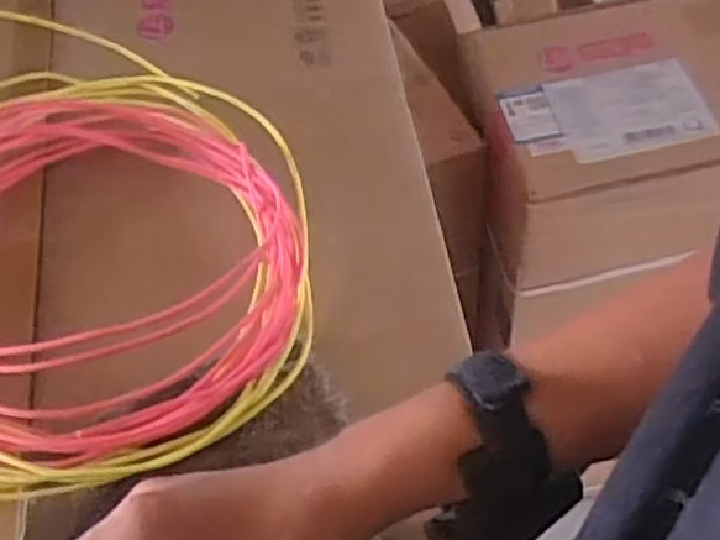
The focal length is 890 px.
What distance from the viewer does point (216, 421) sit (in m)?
0.449

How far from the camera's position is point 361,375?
48.6 centimetres

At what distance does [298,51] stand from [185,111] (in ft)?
0.353

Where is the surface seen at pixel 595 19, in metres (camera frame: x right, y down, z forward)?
(0.227, -0.242, 0.863)

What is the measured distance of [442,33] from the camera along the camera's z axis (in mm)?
941

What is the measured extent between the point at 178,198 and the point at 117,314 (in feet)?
0.260

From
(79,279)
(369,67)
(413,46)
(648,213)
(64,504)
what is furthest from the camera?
(413,46)

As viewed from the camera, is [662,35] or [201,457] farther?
[662,35]

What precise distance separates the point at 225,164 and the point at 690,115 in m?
0.461

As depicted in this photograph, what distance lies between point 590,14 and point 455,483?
64.3cm

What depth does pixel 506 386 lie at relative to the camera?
0.348 metres

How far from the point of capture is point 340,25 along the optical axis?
648mm

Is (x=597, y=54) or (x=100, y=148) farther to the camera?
(x=597, y=54)

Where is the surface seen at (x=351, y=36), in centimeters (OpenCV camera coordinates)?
(-0.6, -16.8, 64.4)

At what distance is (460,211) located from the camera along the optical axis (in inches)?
35.37

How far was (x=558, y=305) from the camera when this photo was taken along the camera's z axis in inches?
34.81

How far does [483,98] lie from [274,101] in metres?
0.323

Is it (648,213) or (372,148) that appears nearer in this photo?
(372,148)

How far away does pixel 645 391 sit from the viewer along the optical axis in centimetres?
35.0

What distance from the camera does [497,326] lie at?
963 mm

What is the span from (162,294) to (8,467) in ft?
0.462

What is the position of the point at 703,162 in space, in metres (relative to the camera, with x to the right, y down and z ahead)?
(0.294, -0.092, 0.765)

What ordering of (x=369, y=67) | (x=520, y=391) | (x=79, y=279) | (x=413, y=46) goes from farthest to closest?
(x=413, y=46)
(x=369, y=67)
(x=79, y=279)
(x=520, y=391)
